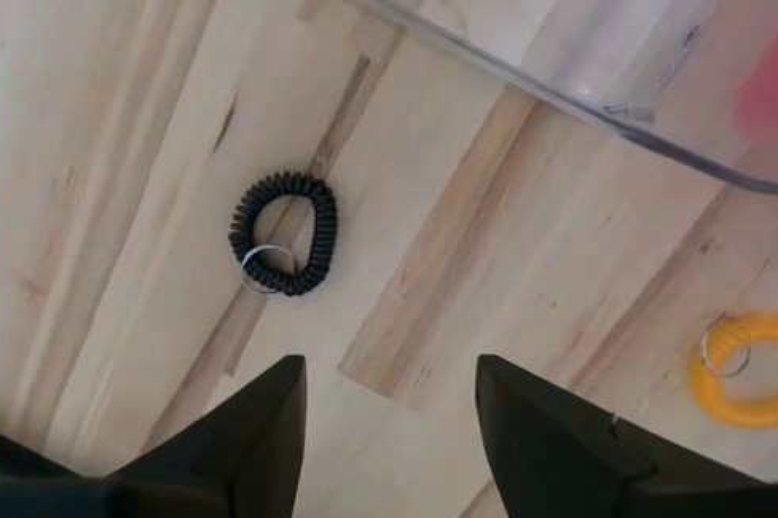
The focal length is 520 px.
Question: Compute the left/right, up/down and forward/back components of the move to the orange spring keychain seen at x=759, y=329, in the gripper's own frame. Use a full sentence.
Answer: Using the gripper's own axes, the move from the fingertips to the orange spring keychain seen at x=759, y=329 is 0.159 metres right, 0.031 metres down and 0.096 metres forward.

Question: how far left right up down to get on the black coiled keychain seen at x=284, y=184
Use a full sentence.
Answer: To center the black coiled keychain seen at x=284, y=184 on the tool axis, the gripper moves 0.036 metres left and 0.025 metres up.

